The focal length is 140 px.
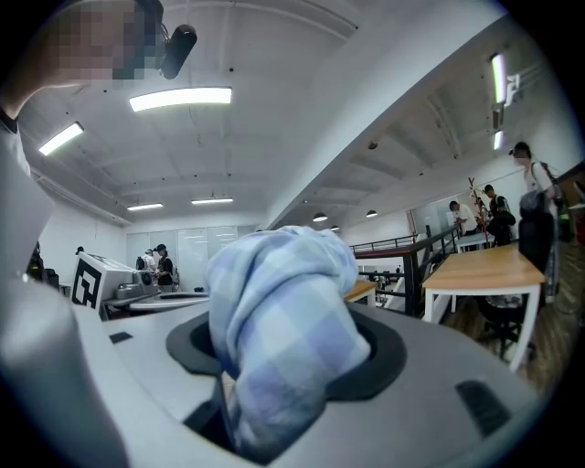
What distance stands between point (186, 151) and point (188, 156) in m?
0.193

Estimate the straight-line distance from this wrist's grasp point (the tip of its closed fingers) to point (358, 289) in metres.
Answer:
1.071

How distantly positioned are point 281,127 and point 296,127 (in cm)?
57.0

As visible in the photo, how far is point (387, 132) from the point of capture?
7.746 ft

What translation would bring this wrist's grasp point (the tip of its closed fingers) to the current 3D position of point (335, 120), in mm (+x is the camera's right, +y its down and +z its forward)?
(598, -1442, 1241)

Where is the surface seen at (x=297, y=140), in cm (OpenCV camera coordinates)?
(20.7, -174.8, 227.2)

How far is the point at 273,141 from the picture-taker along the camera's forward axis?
294.6cm

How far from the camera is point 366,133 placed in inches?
42.27

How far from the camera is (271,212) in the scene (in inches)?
172.41

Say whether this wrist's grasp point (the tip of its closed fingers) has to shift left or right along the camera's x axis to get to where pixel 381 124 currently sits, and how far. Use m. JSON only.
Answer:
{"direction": "right", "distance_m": 0.893}

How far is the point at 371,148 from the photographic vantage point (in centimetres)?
216.7

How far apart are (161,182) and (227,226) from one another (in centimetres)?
265.1

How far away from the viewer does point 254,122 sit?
234.6 centimetres

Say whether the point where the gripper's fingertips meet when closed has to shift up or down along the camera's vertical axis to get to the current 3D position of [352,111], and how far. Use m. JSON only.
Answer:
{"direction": "up", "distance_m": 1.347}

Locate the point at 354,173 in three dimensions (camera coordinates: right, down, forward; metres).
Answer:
(2.332, -2.107, 4.250)

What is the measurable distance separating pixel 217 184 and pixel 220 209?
107.9cm

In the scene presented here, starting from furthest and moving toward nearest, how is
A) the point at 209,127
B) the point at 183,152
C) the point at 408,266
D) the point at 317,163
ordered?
the point at 183,152
the point at 209,127
the point at 317,163
the point at 408,266

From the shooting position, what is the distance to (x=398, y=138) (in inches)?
98.55

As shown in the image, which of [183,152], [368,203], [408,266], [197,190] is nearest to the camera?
[408,266]

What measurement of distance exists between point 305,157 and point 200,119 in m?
2.183

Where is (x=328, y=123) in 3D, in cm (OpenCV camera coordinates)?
(54.6, -143.0, 146.6)

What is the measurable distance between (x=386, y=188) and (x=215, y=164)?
262.51 inches

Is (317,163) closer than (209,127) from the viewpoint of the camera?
Yes

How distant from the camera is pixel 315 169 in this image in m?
1.871

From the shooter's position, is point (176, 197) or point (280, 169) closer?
point (280, 169)

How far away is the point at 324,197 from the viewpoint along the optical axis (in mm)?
5589

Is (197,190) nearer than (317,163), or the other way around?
(317,163)
